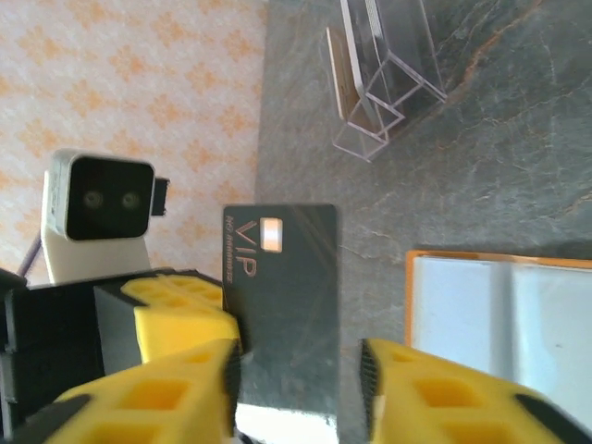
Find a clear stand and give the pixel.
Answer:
[384, 101]

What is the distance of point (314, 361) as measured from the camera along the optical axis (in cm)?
11.6

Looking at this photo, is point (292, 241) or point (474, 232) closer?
point (292, 241)

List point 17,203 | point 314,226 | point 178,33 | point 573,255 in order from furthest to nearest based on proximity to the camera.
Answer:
point 178,33
point 17,203
point 573,255
point 314,226

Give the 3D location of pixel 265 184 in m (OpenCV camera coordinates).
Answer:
(-0.057, -0.056, 0.590)

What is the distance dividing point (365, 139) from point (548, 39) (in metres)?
0.161

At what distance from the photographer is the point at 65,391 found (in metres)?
0.154

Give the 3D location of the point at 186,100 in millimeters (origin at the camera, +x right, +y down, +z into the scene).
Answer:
(-205, -215, 653)

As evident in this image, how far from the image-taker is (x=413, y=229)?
26.6 centimetres

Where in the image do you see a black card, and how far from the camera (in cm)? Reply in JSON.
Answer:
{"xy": [281, 287], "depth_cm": 12.2}

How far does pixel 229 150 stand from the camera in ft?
2.268

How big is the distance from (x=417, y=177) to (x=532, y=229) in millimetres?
93

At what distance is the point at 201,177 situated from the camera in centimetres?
67.5

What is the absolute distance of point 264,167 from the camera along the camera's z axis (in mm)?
592

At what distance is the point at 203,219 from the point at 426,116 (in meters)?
0.512

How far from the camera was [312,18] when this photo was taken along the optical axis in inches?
17.53

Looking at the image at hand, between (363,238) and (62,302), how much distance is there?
235mm

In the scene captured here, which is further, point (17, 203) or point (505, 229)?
point (17, 203)

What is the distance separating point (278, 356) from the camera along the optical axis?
0.124 metres
